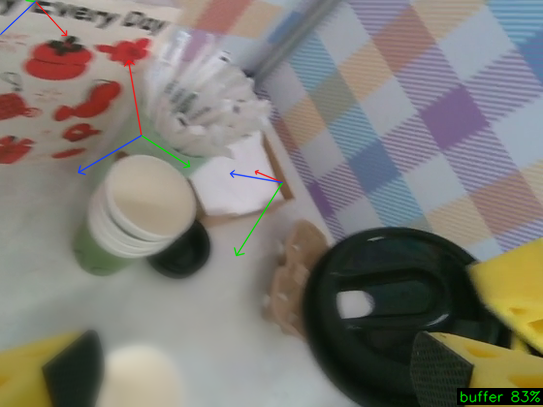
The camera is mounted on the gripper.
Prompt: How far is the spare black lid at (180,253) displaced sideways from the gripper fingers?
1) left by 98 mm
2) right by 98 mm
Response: 1) left by 98 mm

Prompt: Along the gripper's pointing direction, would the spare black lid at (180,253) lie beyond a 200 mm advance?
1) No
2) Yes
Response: 2) Yes

